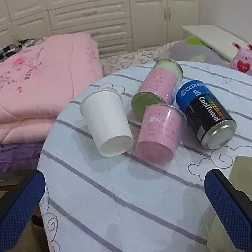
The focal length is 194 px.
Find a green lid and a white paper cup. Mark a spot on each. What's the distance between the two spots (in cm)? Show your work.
Green lid: at (147, 103), depth ~ 30.9 cm
White paper cup: at (107, 125), depth ~ 26.5 cm
Difference in the image plane ~ 6.8 cm
Depth difference = 30.9 - 26.5 = 4.4 cm
Distance = sqrt(difference in the image plane**2 + depth difference**2) = sqrt(6.8**2 + 4.4**2) = 8.1 cm
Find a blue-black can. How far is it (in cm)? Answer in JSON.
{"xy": [206, 116], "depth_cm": 26.2}
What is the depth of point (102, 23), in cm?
172.6
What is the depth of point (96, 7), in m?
1.62
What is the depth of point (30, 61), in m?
0.99
